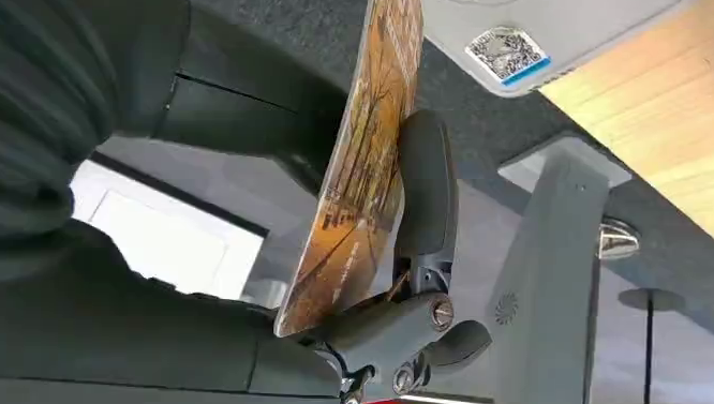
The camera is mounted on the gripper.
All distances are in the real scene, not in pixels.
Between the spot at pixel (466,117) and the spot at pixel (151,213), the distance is 1.83m.
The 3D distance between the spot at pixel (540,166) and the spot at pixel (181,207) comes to 1.92m.
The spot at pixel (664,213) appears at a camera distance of 1.49m.
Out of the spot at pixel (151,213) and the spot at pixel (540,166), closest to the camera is the spot at pixel (540,166).
